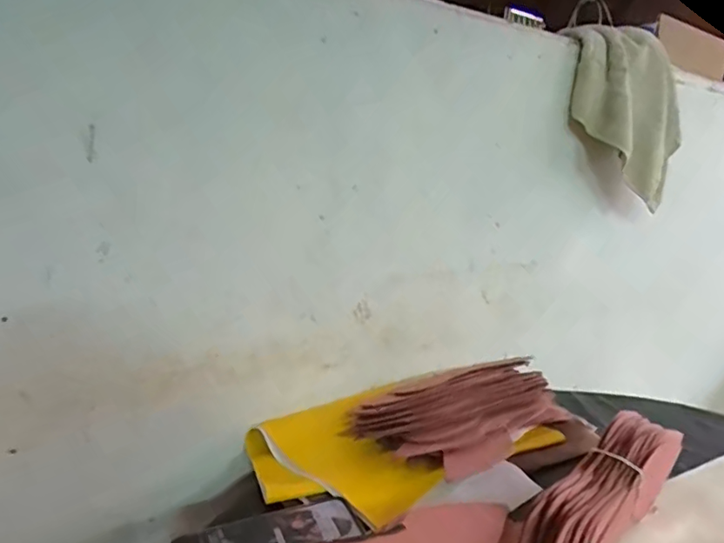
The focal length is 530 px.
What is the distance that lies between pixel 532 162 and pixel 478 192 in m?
0.105

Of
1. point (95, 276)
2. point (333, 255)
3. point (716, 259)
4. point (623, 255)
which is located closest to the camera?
point (95, 276)

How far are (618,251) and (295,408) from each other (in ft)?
2.270

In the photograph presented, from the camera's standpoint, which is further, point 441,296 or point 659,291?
point 659,291

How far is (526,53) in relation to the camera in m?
0.751

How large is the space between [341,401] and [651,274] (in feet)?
2.508

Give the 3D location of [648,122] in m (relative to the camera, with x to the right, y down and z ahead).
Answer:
(0.445, -0.232, 0.824)

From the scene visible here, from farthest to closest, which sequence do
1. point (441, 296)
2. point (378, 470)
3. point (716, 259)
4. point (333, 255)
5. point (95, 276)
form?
point (716, 259)
point (441, 296)
point (333, 255)
point (378, 470)
point (95, 276)

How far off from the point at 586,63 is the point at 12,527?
92.0 cm

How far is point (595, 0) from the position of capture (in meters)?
1.253

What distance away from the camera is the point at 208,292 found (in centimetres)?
56.1

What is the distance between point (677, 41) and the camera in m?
1.276

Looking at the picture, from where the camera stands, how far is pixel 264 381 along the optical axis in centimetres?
62.1

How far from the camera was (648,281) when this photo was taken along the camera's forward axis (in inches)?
42.52

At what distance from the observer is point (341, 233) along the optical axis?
641 millimetres

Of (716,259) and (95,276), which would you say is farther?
(716,259)

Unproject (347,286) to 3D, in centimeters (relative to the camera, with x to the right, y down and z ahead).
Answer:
(-1.8, 1.9, 64.7)

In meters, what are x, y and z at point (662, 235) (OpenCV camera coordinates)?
(0.616, -0.074, 1.087)

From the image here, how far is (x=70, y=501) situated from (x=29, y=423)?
0.325ft

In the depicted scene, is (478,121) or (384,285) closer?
(384,285)

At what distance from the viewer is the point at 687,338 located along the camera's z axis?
1.244 metres

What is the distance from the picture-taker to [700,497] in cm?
58.8

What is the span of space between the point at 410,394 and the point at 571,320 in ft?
1.551
